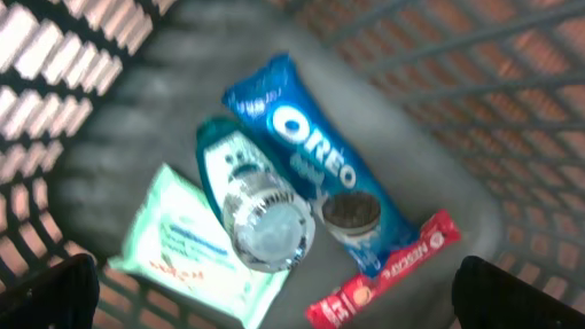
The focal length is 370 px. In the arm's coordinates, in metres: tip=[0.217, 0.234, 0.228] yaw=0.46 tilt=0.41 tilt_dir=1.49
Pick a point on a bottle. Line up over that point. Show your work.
Bottle: pixel (262, 211)
Where the gripper would land: (247, 229)
Error right in the image ≈ 0.005 m
Error up in the image ≈ 0.006 m
Image right, in the arm's axes = (cos(yaw), sin(yaw)) = (cos(0.46), sin(0.46)) = (0.896, 0.444)
Image up, in the arm's axes = (-sin(yaw), cos(yaw)) = (-0.444, 0.896)
Move = error right × image right + error up × image up = 0.005 × (0.896, 0.444) + 0.006 × (-0.444, 0.896) = (0.002, 0.008) m
Target = tip + move = (0.217, 0.234) + (0.002, 0.008) = (0.219, 0.242) m
Length of the move = √(0.002² + 0.008²) = 0.008 m
Lined up to begin with (within 0.02 m)? 0.008 < 0.02, so yes
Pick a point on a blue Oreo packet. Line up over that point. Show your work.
Blue Oreo packet: pixel (268, 100)
Where the gripper would land: (247, 229)
Error right in the image ≈ 0.038 m
Error up in the image ≈ 0.047 m
Image right, in the arm's axes = (cos(yaw), sin(yaw)) = (cos(0.46), sin(0.46)) = (0.896, 0.444)
Image up, in the arm's axes = (-sin(yaw), cos(yaw)) = (-0.444, 0.896)
Move = error right × image right + error up × image up = 0.038 × (0.896, 0.444) + 0.047 × (-0.444, 0.896) = (0.013, 0.059) m
Target = tip + move = (0.217, 0.234) + (0.013, 0.059) = (0.230, 0.293) m
Length of the move = √(0.013² + 0.059²) = 0.060 m
Lined up to begin with (within 0.02 m)? 0.060 ≥ 0.02, so no
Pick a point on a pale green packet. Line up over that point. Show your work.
Pale green packet: pixel (177, 248)
Where the gripper would land: (247, 229)
Error right in the image ≈ -0.029 m
Error up in the image ≈ -0.061 m
Image right, in the arm's axes = (cos(yaw), sin(yaw)) = (cos(0.46), sin(0.46)) = (0.896, 0.444)
Image up, in the arm's axes = (-sin(yaw), cos(yaw)) = (-0.444, 0.896)
Move = error right × image right + error up × image up = -0.029 × (0.896, 0.444) + (-0.061) × (-0.444, 0.896) = (0.001, -0.068) m
Target = tip + move = (0.217, 0.234) + (0.001, -0.068) = (0.218, 0.166) m
Length of the move = √(0.001² + (-0.068)²) = 0.068 m
Lined up to begin with (within 0.02 m)? 0.068 ≥ 0.02, so no
